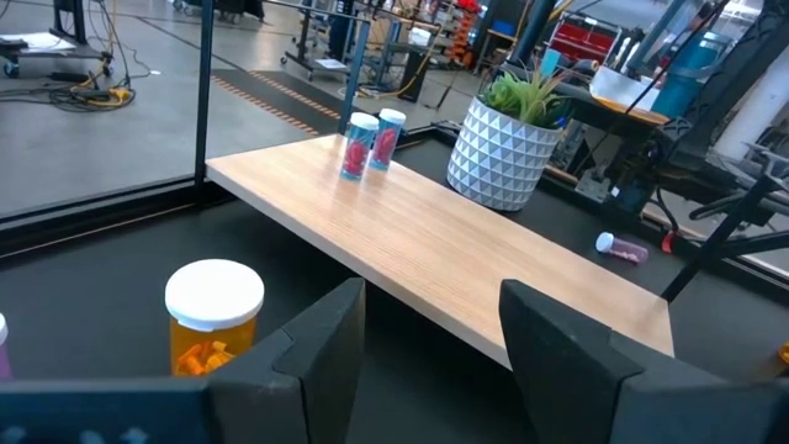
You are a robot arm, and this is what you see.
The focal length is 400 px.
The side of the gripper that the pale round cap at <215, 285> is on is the left.
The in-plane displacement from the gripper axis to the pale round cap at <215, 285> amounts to 10.0 cm to the left and 3.8 cm down.
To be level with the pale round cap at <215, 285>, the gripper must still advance 7.5 cm.
